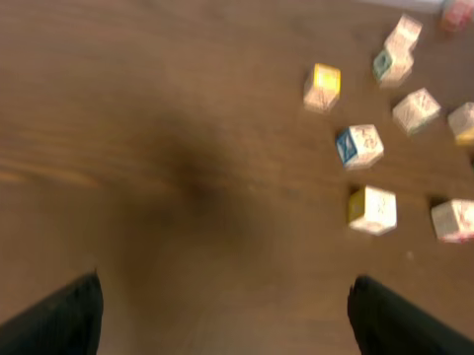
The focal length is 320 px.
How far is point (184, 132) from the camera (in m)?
0.32
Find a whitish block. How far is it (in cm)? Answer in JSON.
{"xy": [457, 218], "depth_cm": 29.7}
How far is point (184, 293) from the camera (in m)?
0.25
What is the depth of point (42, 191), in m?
0.27
